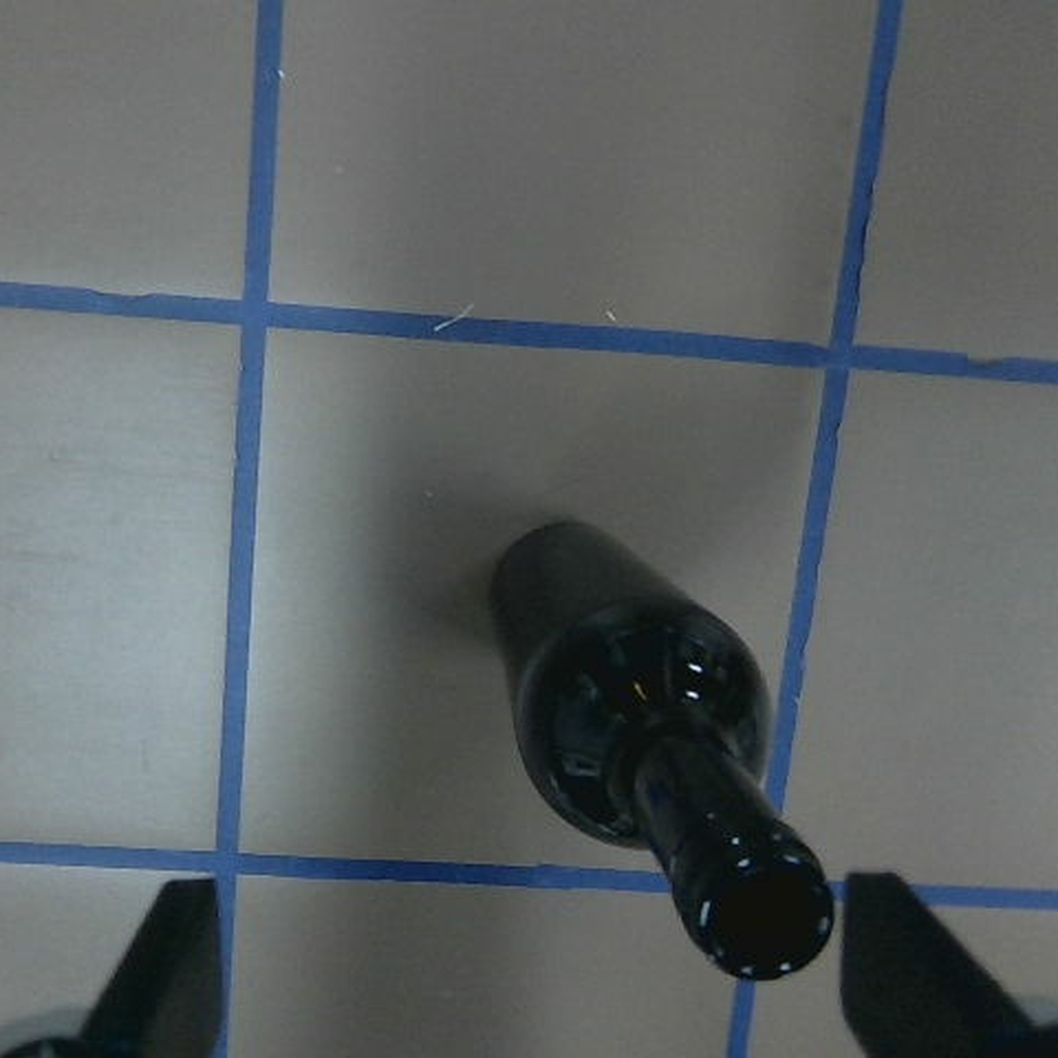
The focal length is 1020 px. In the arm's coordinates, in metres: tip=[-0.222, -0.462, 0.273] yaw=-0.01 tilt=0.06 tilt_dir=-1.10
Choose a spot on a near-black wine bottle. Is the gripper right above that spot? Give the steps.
Near-black wine bottle: at (638, 693)
Spot straight below the gripper: (455, 564)
Gap right in the picture ≈ 0.042 m
Gap up in the picture ≈ -0.003 m
Picture right, in the arm's axes = (cos(yaw), sin(yaw)) = (cos(-0.01), sin(-0.01)) = (1.000, -0.010)
Picture up, in the arm's axes = (-sin(yaw), cos(yaw)) = (0.010, 1.000)
Move = gap right · picture right + gap up · picture up = 0.042 · (1.000, -0.010) + (-0.003) · (0.010, 1.000) = (0.042, -0.003) m
New position = tip + move = (-0.222, -0.462) + (0.042, -0.003) = (-0.180, -0.465) m
Distance to move = √(0.042² + (-0.003)²) = 0.042 m
Lined up (within 0.02 m)? 0.042 ≥ 0.02, so no
